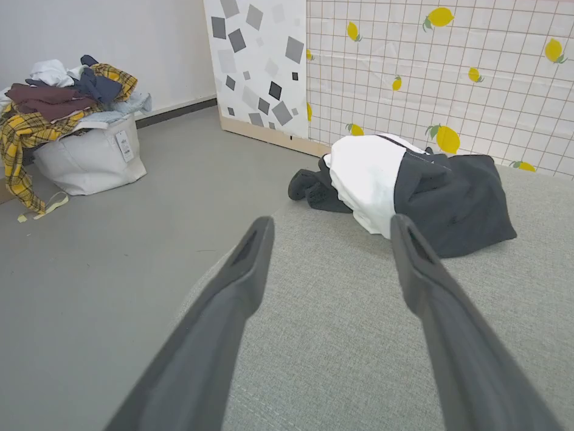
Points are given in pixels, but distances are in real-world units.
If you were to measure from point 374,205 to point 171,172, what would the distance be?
1.200m

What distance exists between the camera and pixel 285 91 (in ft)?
4.047

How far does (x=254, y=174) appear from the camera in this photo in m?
1.260

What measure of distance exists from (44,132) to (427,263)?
1.219 meters

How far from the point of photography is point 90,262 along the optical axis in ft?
2.974

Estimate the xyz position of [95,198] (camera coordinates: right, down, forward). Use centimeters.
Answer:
(-72.0, -6.5, 118.4)

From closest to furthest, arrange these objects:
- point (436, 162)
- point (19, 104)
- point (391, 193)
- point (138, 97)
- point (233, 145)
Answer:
point (391, 193) < point (436, 162) < point (19, 104) < point (138, 97) < point (233, 145)

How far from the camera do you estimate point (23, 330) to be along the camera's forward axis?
0.734 m

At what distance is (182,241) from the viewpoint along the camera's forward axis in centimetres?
94.9

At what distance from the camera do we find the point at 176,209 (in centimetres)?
109.2

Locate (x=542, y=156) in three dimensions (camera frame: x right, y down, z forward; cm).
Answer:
(76.0, -17.5, 79.3)

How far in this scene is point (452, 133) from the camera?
0.919 meters

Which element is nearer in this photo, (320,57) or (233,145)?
(320,57)

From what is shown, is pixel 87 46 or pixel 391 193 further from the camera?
pixel 87 46

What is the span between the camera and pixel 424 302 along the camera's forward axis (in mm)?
76

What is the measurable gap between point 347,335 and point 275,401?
7.3 cm

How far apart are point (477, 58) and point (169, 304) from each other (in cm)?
106.6

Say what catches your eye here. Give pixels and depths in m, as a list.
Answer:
- grey floor [53,269]: 0.895 m
